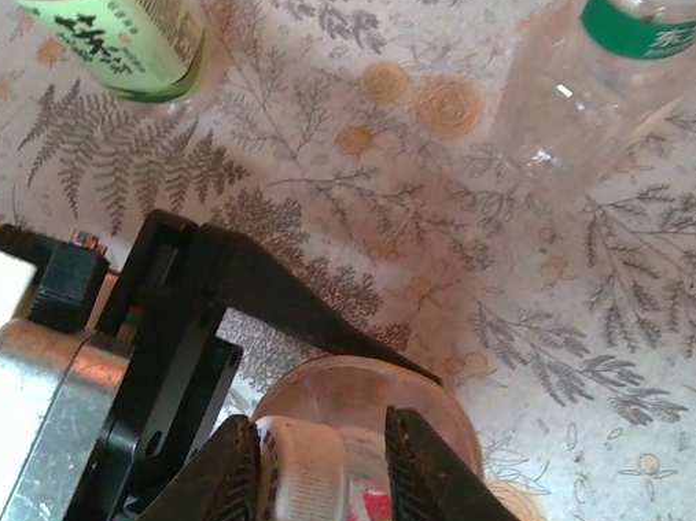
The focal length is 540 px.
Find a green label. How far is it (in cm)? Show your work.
Location: (622, 34)
Endpoints: (583, 13), (695, 40)
Apparent span = √((695 − 583)² + (40 − 13)²) = 115 px
Physical span ≈ 3.4 cm
Depth = focal length × physical span / apparent span = 540 × 3.4 / 115 = 16.0 cm
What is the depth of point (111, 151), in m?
0.333
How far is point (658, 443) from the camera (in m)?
0.247
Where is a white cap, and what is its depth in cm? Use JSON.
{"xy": [302, 487], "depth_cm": 9.2}
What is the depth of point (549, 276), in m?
0.272
